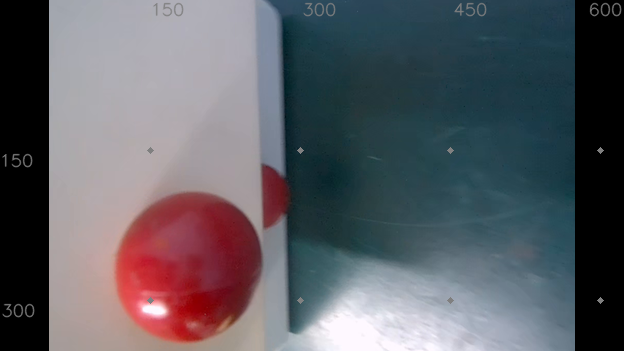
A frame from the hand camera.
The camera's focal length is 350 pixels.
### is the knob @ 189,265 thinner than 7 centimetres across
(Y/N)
Y

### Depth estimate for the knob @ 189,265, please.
9.2 centimetres

